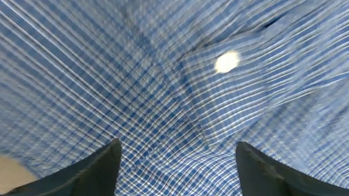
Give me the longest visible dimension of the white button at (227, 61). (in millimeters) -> 19 mm.
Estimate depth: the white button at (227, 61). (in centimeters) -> 16.3 cm.
